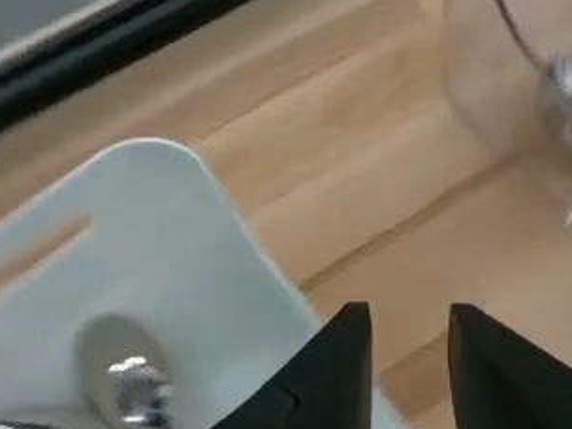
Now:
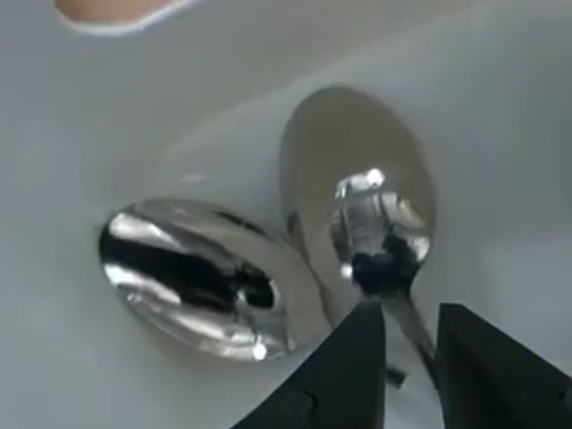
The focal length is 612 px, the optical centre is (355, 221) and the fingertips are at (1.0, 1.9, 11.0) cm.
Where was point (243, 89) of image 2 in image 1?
[46, 331]
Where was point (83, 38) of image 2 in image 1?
out of view
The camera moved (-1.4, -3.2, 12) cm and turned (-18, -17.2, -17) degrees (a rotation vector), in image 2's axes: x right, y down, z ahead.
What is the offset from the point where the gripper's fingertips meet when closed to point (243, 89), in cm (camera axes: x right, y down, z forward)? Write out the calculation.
Same point in image 1: (46, 331)
Lens distortion: small, but the point shifts too little to triangulate reliably
Depth ≈ 14.7 cm
Right of the camera = (x − centre x) × depth ÷ focal length = (243 − 355) × 14.7 ÷ 612 = -2.7 cm
Down from the camera = (y − centre y) × depth ÷ focal length = (89 − 221) × 14.7 ÷ 612 = -3.2 cm
From the fingertips = (right, down, depth) − fingertips = (-2.7, -3.2, 14.7) − (1.0, 1.9, 11.0) = (-3.7, -5.1, 3.7) cm
Between the fingers? no
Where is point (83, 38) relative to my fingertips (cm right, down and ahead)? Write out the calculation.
Same point in image 1: out of view, so can't triangulate
Depth ≈ 11.1 cm
Right of the camera = (x − centre x) × depth ÷ focal length = (83 − 355) × 11.1 ÷ 612 = -4.9 cm
Down from the camera = (y − centre y) × depth ÷ focal length = (38 − 221) × 11.1 ÷ 612 = -3.3 cm
From the fingertips = (right, down, depth) − fingertips = (-4.9, -3.3, 11.1) − (1.0, 1.9, 11.0) = (-5.9, -5.2, 0.1) cm
Between the fingers? no
